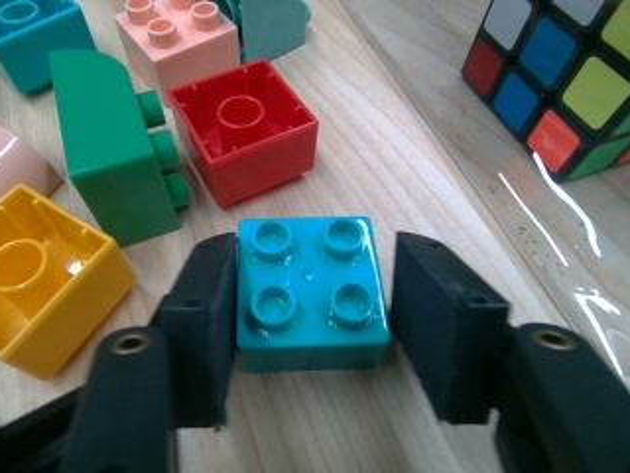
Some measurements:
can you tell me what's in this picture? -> a black gripper has its fingers on either side of a teal toy brick on a wood-look surface, with more colourful bricks and a puzzle cube nearby.
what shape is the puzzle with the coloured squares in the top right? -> it's shaped like a cube.
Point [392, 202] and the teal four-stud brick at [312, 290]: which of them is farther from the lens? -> point [392, 202]
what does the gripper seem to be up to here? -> grasping a toy brick
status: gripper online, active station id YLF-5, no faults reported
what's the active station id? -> it's YLF-5
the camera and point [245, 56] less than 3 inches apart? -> No.
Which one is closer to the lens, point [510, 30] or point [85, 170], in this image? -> point [85, 170]
